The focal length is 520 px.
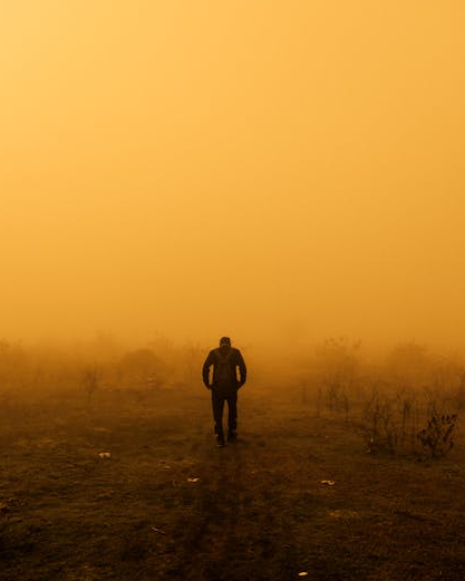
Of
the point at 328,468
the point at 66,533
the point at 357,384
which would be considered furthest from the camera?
the point at 357,384

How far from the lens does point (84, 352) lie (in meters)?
28.8

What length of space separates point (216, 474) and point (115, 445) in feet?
9.38

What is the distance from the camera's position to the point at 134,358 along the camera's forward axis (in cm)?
2137

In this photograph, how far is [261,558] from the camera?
17.5ft

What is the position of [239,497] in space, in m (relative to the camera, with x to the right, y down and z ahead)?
(0.09, 2.88, 7.27)

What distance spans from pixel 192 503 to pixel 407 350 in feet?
66.3

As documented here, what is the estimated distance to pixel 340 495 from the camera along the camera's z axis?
7.44m

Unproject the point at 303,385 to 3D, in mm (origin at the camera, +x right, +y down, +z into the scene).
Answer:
(2520, 3365, 18501)

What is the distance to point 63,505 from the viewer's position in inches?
272

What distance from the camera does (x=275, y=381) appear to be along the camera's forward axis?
2138 cm

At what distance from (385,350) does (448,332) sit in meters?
30.8

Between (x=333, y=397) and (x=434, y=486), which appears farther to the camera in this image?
(x=333, y=397)

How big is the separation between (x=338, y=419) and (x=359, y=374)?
9903mm

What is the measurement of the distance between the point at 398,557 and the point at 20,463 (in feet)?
20.5

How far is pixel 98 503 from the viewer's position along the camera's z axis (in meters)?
6.99

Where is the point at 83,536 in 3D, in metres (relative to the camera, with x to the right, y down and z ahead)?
(-1.67, 2.77, 5.87)

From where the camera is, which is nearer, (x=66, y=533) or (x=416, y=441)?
(x=66, y=533)

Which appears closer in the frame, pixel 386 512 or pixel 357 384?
pixel 386 512

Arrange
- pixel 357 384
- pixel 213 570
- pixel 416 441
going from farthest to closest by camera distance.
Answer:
pixel 357 384 → pixel 416 441 → pixel 213 570

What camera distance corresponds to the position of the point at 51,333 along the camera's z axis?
59.1 m

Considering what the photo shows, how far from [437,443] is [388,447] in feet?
2.99

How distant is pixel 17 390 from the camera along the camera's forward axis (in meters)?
16.4
